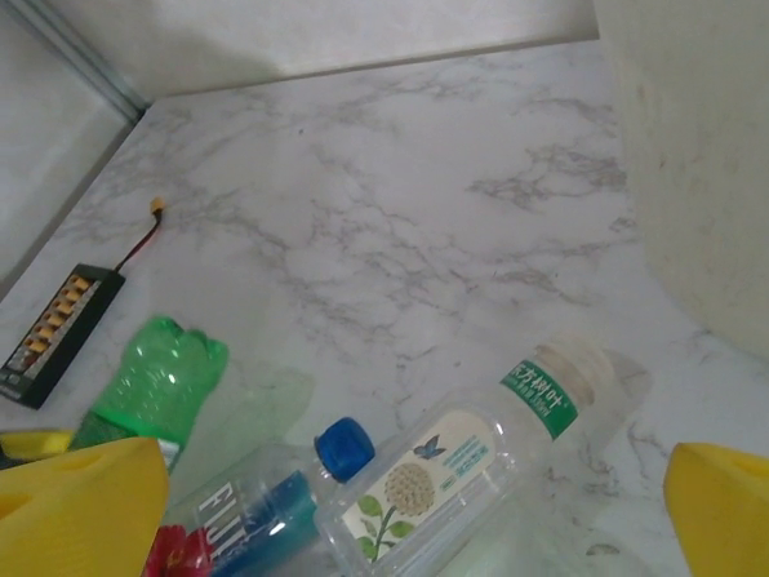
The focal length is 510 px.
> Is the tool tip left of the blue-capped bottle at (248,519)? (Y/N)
N
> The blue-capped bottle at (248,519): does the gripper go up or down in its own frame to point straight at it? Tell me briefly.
Move down.
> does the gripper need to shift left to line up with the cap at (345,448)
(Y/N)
Y
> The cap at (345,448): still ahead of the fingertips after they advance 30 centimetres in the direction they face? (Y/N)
N
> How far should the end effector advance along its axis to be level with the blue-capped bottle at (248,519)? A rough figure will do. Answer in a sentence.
The fingertips would come level with the blue-capped bottle at (248,519) after a forward move of 11 centimetres.
